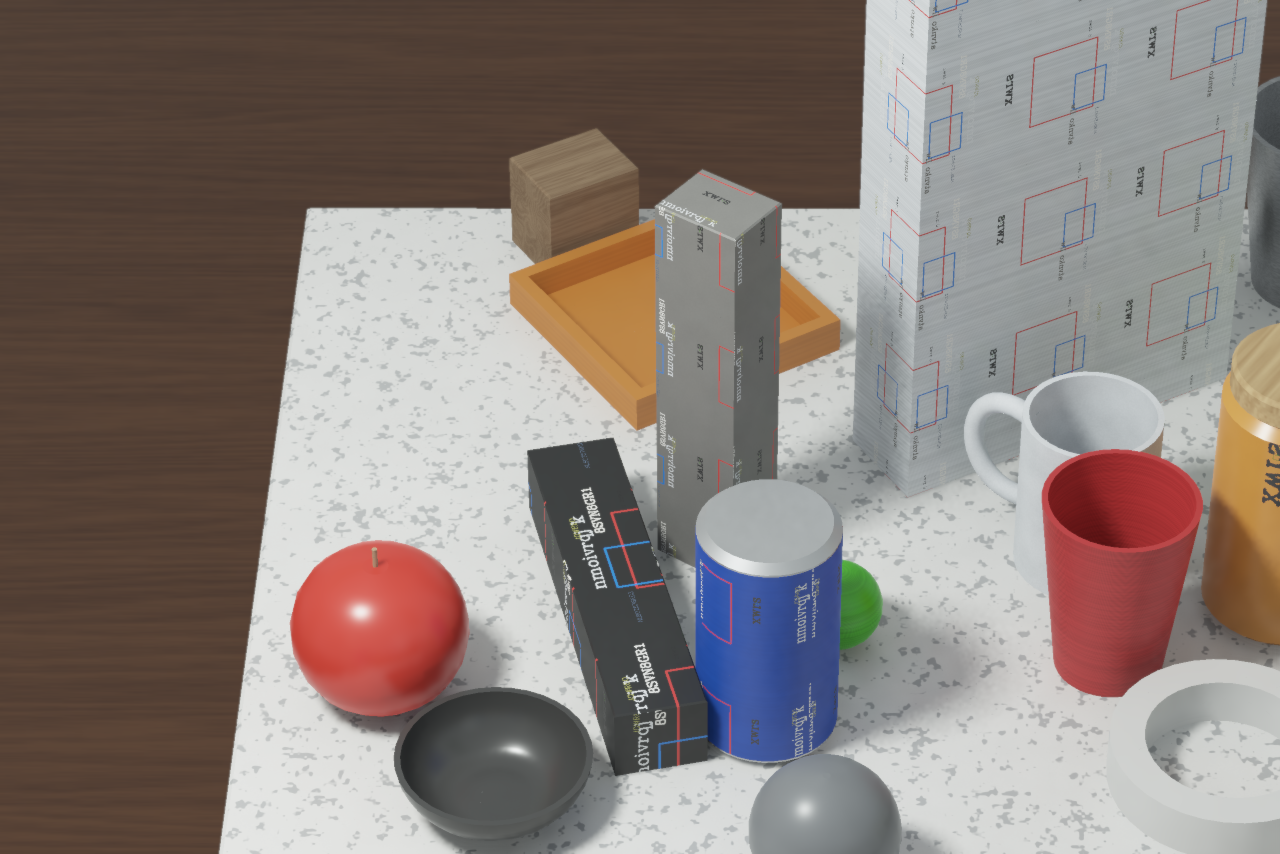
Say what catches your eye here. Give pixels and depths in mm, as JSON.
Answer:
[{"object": "cup", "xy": [1116, 564], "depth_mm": 1781}]

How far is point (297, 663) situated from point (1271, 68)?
6.024 ft

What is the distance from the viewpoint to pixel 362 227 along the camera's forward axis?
7.028 feet

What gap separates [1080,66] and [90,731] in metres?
1.21

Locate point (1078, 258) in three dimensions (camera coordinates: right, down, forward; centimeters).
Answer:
(21.4, -8.2, 192.3)

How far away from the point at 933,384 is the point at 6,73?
173.1cm

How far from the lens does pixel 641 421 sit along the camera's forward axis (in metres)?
2.00

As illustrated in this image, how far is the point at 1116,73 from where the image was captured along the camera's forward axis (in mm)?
1863

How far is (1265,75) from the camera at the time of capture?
345.5cm

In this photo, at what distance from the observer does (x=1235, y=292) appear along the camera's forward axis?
2090 mm

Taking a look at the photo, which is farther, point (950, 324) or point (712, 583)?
point (950, 324)

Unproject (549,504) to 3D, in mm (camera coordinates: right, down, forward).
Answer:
(-44, 37, 1899)

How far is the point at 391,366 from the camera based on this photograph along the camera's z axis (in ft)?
6.71

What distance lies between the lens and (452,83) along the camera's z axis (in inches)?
136.10

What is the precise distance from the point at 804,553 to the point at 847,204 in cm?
159.1

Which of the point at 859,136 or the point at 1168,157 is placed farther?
the point at 859,136

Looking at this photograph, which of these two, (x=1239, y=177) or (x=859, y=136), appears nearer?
(x=1239, y=177)

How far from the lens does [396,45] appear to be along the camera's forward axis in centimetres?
350.5
